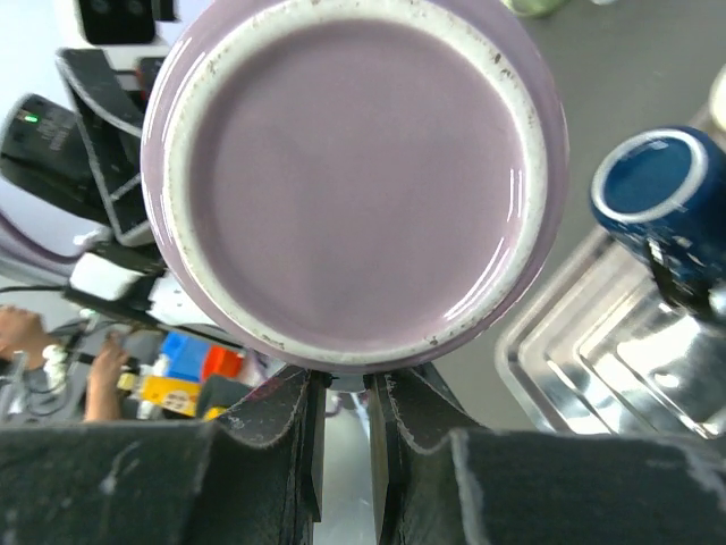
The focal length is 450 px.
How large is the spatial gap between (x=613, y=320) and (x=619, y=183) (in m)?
0.119

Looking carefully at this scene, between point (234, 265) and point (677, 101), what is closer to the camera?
point (234, 265)

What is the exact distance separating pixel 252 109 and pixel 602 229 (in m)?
0.405

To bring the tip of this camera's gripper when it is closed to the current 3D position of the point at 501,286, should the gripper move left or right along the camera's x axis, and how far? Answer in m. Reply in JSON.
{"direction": "right", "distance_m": 0.031}

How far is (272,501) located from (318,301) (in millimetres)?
42

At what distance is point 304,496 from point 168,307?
1.794 ft

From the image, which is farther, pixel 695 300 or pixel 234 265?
pixel 695 300

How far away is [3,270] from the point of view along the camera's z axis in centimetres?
70.1

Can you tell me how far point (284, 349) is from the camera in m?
0.090

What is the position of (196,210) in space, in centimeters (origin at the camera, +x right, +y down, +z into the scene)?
(-3.1, -1.2, 8.2)

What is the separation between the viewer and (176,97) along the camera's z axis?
76 mm

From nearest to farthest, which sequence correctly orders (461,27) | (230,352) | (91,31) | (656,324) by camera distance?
1. (461,27)
2. (91,31)
3. (656,324)
4. (230,352)

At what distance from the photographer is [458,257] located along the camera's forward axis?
8.8 cm

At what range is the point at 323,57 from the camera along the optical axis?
7.5 cm

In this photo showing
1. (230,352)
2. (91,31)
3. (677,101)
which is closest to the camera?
(91,31)

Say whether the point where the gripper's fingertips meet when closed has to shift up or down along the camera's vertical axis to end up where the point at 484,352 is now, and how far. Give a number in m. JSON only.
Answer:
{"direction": "down", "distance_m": 0.060}

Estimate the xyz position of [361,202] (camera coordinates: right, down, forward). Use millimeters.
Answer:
(0, -14, 84)

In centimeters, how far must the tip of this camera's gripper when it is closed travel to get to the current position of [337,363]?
5.5

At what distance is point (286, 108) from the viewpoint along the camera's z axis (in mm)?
78

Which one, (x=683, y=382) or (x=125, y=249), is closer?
(x=683, y=382)

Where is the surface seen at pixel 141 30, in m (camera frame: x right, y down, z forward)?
(-0.131, -0.145, 0.259)

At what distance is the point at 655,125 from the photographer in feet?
1.339

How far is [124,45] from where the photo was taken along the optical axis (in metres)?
0.253

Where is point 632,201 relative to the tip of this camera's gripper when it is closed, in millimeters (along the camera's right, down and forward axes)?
(190, -72, 155)

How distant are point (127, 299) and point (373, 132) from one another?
55.8cm

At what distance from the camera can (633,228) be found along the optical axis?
0.978 ft

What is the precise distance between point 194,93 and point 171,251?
0.030 meters
